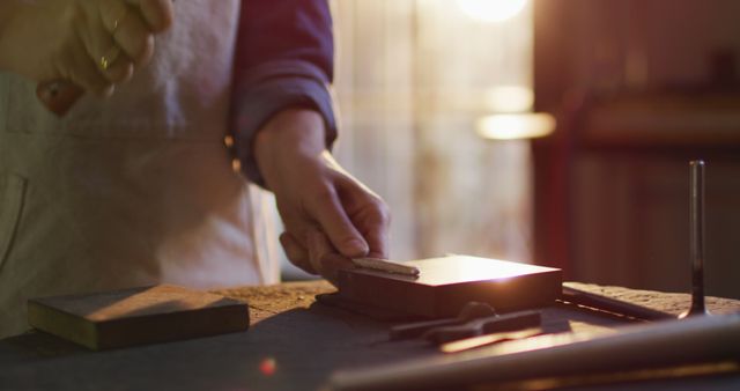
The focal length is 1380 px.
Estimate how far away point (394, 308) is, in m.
1.193
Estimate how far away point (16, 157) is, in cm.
153.4
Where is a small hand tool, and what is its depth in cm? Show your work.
Pixel: (696, 238)
Endpoints: (695, 315), (696, 160)
Size in pixels = sqrt((696 - 695)^2 + (315 - 160)^2) = 155 px
Real size ≈ 13.3 cm
Depth = focal length * real size / size in pixels = 1380 * 13.3 / 155 = 118.4 cm
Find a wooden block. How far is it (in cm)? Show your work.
Pixel: (453, 286)
Endpoints: (340, 288), (562, 281)
Size in pixels = sqrt((562 - 340)^2 + (288 - 281)^2) = 222 px
Real size ≈ 19.3 cm
Depth = focal length * real size / size in pixels = 1380 * 19.3 / 222 = 120.0 cm
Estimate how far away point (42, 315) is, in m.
1.170
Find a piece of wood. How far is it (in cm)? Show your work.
Pixel: (137, 315)
Endpoints: (28, 317), (248, 312)
Size in pixels = sqrt((248 - 28)^2 + (317 - 312)^2) = 220 px
Real size ≈ 18.0 cm
Depth = focal length * real size / size in pixels = 1380 * 18.0 / 220 = 112.9 cm
